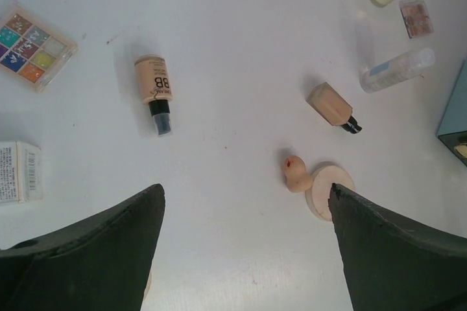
Of the two sideways gaps around the colourful palette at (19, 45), is the gap to the left border the smaller one?
yes
When the gripper slides sideways to push the colourful palette, which side of the gripper leads, left or right, from the camera's view?
left
